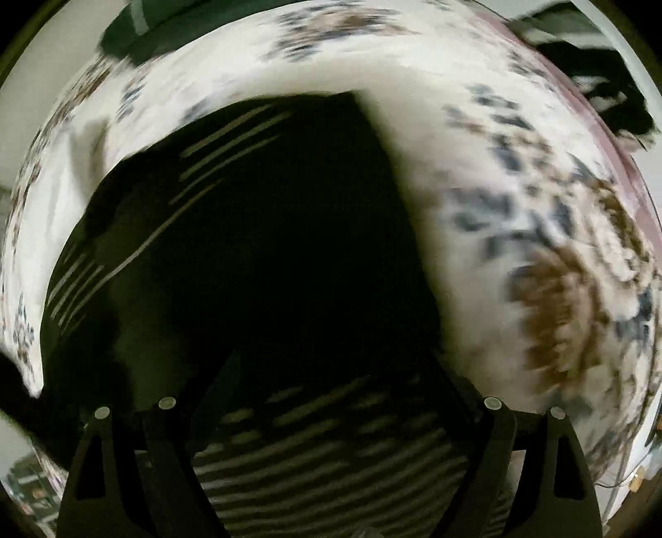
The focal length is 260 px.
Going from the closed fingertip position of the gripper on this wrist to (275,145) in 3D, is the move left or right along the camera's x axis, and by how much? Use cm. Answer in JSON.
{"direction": "left", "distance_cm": 4.9}

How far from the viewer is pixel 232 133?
0.21 m

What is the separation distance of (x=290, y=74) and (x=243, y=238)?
22.5 cm

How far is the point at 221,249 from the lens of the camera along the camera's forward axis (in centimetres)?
19.8

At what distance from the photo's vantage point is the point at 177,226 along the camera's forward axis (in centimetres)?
20.6

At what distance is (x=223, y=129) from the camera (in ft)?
0.69

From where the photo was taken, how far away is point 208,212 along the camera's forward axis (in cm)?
20.3

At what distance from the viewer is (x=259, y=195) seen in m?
0.20

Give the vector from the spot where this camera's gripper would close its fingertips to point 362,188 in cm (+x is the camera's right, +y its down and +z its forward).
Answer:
(2.6, -11.1, 6.4)

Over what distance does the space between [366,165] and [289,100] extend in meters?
0.12

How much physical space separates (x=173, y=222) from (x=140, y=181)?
0.09 meters

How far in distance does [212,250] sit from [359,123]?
0.573 ft

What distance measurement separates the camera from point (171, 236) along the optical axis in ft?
0.68

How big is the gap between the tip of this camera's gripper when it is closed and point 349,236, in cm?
9.3

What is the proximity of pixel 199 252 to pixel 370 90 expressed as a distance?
0.807ft

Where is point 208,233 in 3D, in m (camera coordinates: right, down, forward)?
(-0.103, -0.042, 0.201)

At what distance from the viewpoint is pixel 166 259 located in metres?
0.20

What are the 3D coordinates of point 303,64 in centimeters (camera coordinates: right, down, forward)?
(-3.1, -27.7, 23.7)

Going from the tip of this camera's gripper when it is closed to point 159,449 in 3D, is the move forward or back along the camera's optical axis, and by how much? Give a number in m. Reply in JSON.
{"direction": "back", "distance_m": 0.076}

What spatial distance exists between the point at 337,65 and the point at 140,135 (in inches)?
11.58

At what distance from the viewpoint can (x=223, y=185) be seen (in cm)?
20.4

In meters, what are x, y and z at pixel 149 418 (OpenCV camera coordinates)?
(-0.068, 0.052, 0.069)
